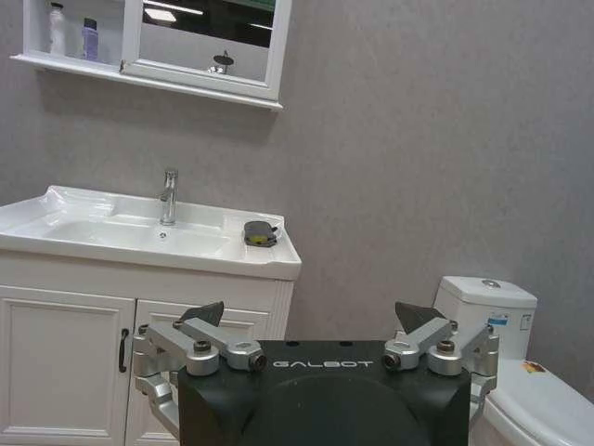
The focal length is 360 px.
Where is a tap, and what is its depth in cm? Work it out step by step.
Position in the image: (168, 195)
Edges: (166, 225), (169, 168)
Size in pixels = sqrt((169 - 166)^2 + (225 - 168)^2) = 57 px
True size ≈ 19.5 cm
Depth = focal length * true size / size in pixels = 360 * 19.5 / 57 = 123.2 cm
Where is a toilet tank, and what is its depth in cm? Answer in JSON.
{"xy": [471, 301], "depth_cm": 134.0}
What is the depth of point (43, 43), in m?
1.114
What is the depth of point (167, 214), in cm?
123.1
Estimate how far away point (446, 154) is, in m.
1.377
